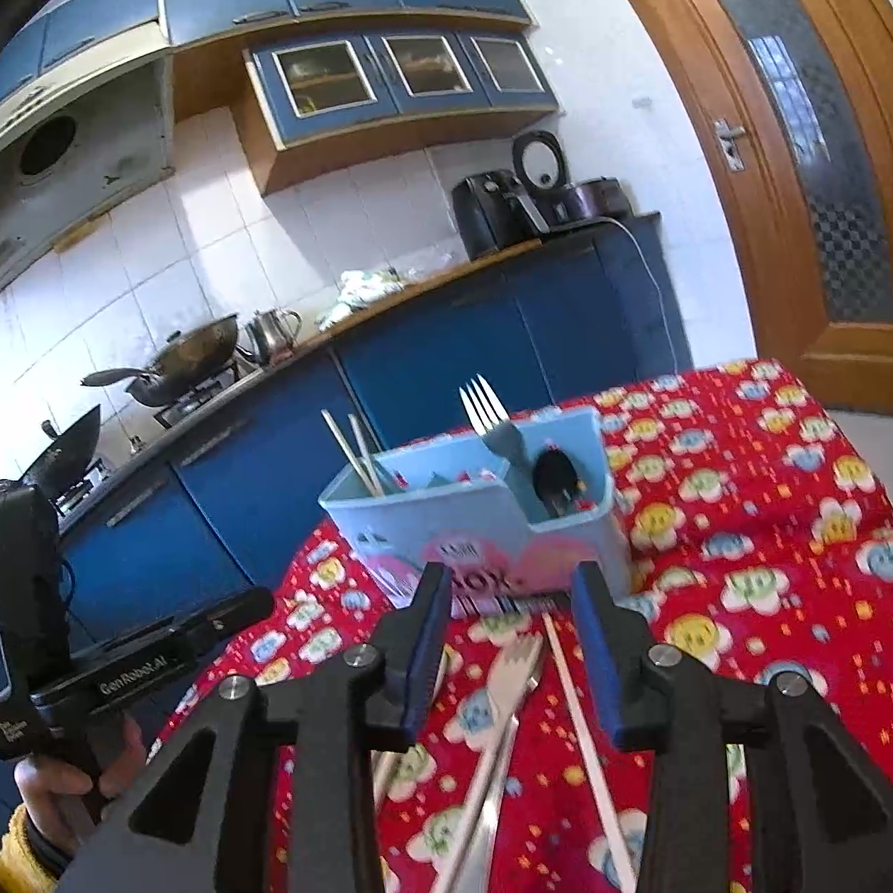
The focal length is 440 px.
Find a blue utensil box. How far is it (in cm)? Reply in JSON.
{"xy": [505, 552], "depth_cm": 25.2}
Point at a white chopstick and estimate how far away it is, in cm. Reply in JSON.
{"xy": [604, 801], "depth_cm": 14.1}
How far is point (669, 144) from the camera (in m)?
1.108
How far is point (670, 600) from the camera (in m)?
0.235
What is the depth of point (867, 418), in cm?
110.0
